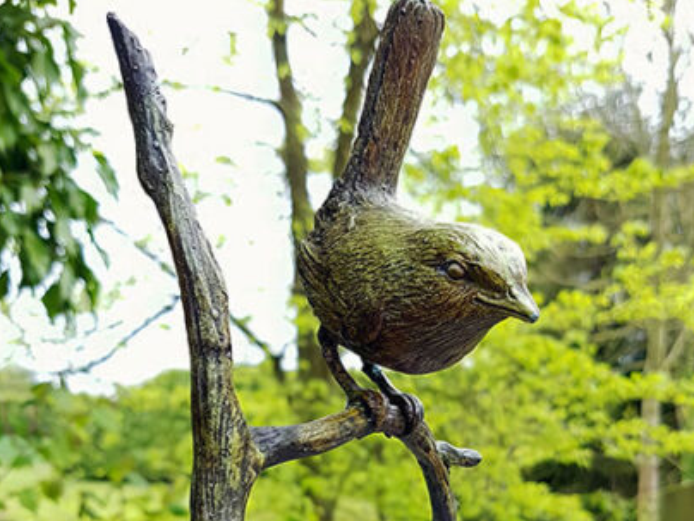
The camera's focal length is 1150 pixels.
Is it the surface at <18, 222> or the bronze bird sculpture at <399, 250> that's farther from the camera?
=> the surface at <18, 222>
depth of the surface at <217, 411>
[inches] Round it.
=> about 11 inches
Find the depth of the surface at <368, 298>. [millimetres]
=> about 312 millimetres
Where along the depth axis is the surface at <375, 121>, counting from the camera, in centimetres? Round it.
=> about 34 centimetres
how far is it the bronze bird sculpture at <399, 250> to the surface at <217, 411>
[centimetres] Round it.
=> about 7 centimetres
